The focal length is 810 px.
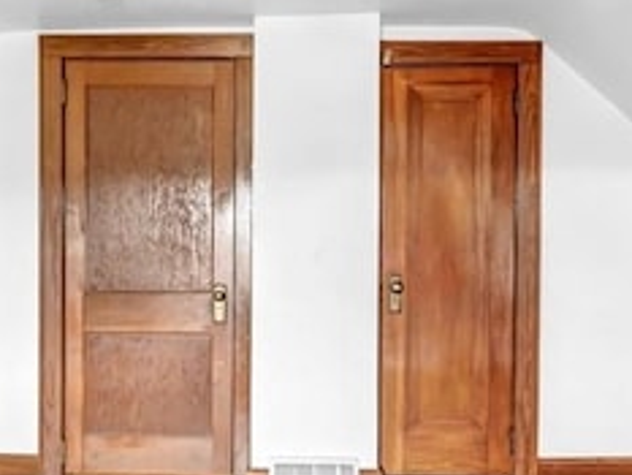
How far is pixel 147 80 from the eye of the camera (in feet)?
12.7

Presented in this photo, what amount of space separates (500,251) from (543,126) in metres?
0.62

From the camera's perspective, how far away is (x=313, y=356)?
3.63 meters

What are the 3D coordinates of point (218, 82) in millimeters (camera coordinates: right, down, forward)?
(-471, -732, 3871)

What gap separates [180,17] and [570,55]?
5.88ft

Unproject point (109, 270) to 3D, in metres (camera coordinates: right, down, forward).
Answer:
(-0.99, 0.16, 3.84)

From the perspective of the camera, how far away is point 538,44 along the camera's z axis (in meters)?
3.85

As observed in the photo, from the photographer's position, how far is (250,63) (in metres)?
3.87

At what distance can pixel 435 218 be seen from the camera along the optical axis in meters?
3.85

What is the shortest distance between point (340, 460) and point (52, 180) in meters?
1.88

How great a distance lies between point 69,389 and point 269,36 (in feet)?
6.25

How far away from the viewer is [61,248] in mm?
3843

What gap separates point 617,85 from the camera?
369 centimetres

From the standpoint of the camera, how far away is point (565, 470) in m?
3.79

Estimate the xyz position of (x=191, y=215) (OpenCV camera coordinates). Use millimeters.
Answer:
(-601, -100, 3852)

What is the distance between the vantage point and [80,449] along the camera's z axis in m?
3.81

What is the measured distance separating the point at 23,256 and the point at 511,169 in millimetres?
2367

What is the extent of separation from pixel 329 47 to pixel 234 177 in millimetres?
746
